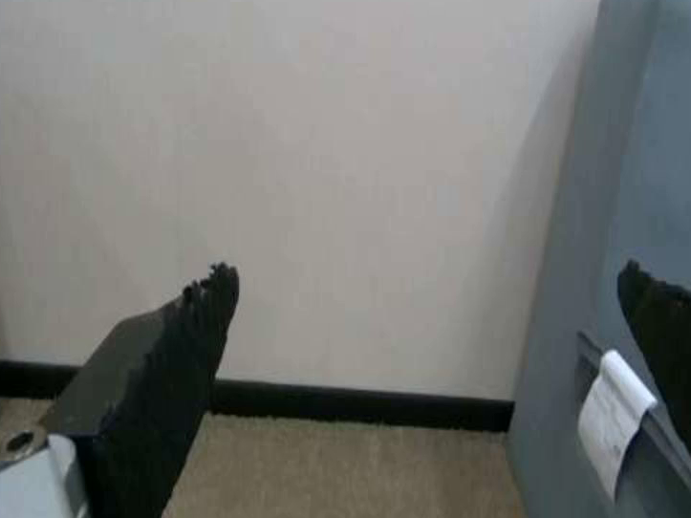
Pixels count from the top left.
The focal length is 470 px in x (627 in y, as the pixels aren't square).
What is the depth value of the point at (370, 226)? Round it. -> 72 cm
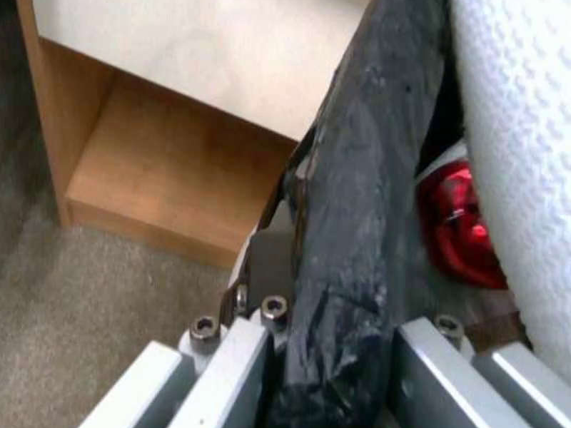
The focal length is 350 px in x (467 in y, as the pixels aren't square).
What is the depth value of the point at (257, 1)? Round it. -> 29 cm
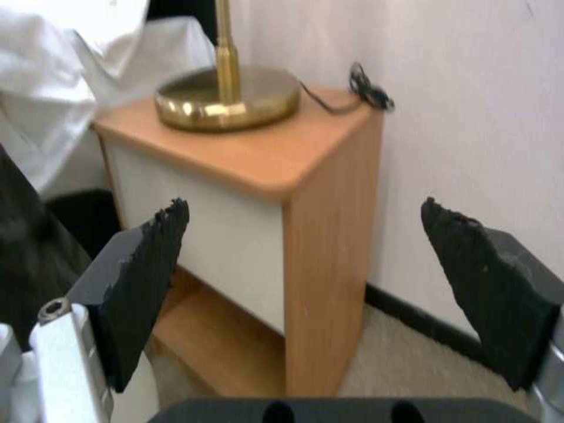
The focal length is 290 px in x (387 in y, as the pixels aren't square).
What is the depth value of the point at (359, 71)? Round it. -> 60 cm
